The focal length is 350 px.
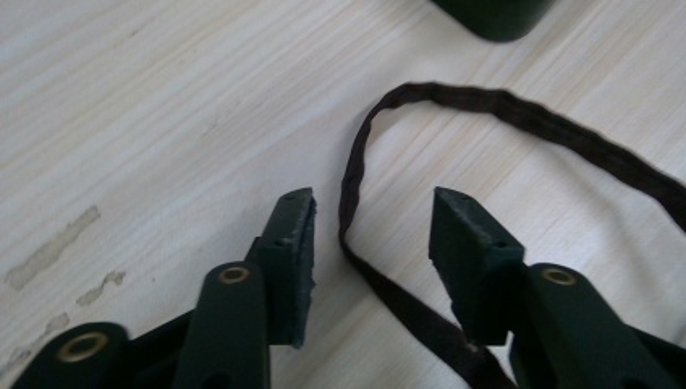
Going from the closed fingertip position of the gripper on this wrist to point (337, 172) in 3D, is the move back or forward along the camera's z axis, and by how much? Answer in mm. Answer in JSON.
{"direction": "forward", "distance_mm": 25}

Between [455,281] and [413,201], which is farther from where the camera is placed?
[413,201]

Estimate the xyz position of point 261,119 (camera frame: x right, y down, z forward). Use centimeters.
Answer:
(-3.3, -3.1, 14.3)

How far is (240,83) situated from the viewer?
0.482 feet

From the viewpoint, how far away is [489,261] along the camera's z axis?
7.1cm

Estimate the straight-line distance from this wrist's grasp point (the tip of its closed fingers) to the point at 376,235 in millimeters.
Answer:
21

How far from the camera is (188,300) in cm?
12.6

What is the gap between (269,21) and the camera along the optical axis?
0.154 m

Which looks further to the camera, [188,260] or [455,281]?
[188,260]

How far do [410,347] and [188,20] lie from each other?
0.533ft

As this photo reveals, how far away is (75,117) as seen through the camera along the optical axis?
0.142 m

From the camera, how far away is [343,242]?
128mm

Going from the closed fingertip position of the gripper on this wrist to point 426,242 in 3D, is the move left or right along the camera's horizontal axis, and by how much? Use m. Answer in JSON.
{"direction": "right", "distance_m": 0.022}

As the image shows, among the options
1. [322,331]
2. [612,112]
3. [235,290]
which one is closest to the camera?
[235,290]

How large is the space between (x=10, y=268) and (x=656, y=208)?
0.809 ft

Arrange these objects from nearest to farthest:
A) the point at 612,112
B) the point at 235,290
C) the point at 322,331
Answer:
the point at 235,290 → the point at 322,331 → the point at 612,112

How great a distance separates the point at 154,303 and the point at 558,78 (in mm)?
186

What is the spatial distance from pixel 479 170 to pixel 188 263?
0.117m

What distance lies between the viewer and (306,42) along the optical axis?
152mm

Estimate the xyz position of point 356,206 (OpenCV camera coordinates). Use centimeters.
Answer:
(0.5, 0.4, 13.4)

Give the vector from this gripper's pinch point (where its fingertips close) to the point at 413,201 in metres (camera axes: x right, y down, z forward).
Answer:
(0.018, -0.005, 0.023)

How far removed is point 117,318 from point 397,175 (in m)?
0.115

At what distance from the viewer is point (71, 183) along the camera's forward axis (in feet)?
0.444

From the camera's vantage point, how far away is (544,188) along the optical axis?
13.9 centimetres

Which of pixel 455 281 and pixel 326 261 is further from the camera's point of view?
pixel 326 261

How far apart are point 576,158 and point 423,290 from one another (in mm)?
84

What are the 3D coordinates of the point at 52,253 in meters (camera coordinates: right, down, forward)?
(-0.108, 0.022, 0.129)
